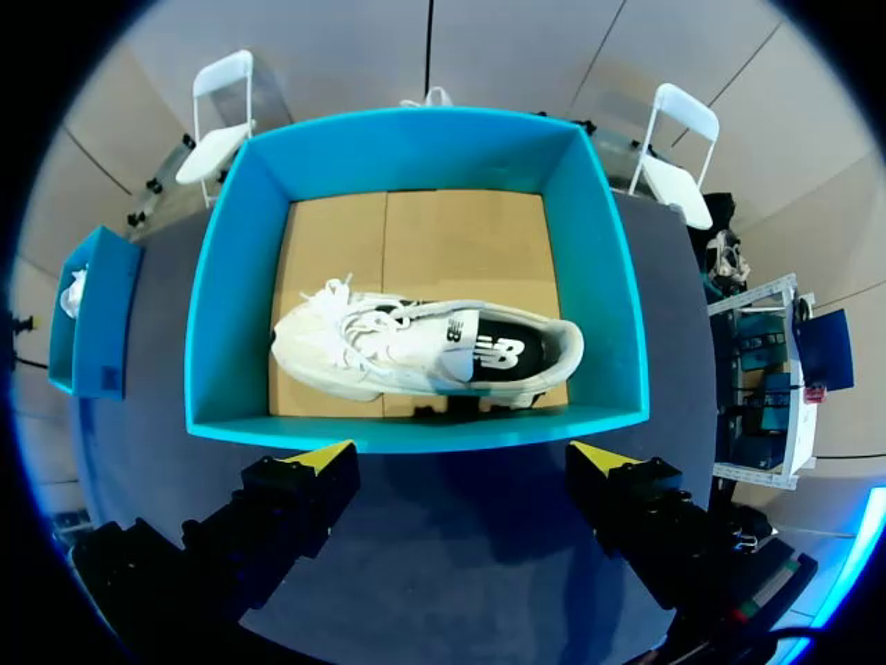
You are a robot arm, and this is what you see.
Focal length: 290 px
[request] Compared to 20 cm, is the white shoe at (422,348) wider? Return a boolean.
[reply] False
